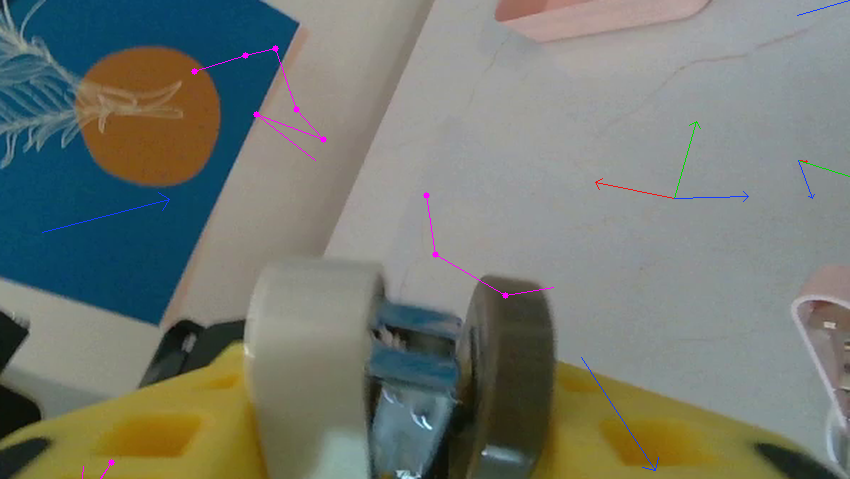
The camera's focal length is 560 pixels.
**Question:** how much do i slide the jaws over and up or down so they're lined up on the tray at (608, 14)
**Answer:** 14.4 centimetres to the right; 0.1 centimetres up

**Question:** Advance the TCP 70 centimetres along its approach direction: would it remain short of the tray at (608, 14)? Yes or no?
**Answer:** No

